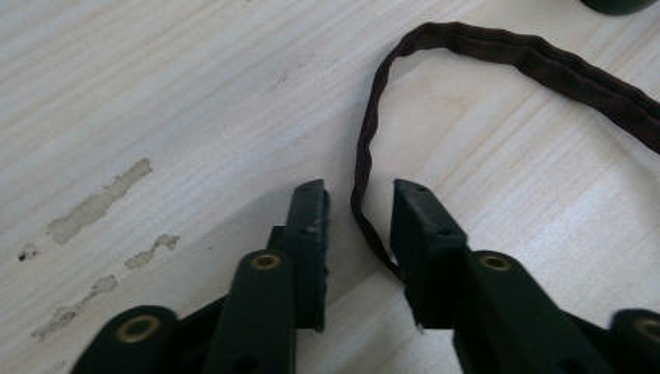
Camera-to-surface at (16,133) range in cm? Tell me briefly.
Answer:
Maybe 11.3 cm.
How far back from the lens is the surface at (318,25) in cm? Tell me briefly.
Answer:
About 12.4 cm from the camera.
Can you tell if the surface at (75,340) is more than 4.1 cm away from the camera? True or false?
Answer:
True.
